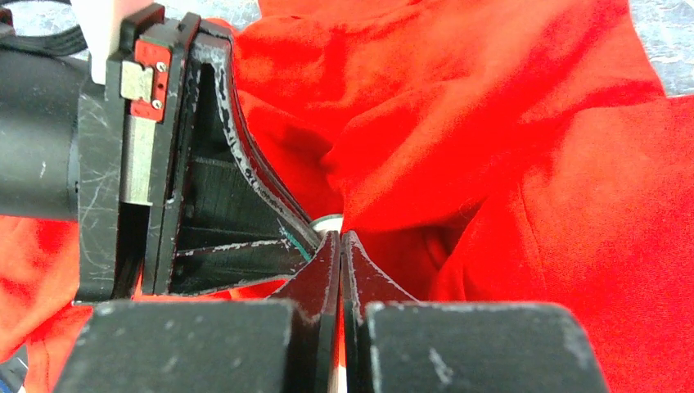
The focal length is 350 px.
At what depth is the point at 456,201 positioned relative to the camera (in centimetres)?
17.0

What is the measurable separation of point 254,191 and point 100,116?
62 millimetres

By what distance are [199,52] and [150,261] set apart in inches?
3.02

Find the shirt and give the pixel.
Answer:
(458, 163)

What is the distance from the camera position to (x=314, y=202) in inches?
8.61

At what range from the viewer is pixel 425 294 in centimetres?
18.1

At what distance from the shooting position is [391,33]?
0.773 ft

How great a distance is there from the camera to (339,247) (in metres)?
0.12

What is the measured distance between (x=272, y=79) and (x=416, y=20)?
10.5 centimetres

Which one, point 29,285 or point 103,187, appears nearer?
point 103,187

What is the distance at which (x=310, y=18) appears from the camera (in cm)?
25.1

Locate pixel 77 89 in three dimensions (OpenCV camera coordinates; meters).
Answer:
(-0.079, -0.032, 0.103)

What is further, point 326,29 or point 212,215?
point 326,29

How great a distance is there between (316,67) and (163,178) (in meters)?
0.17

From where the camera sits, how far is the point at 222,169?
0.13 meters

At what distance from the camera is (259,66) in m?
0.26

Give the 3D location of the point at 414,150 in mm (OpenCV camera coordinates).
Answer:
(33, -22, 167)

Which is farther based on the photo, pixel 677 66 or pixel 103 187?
pixel 677 66
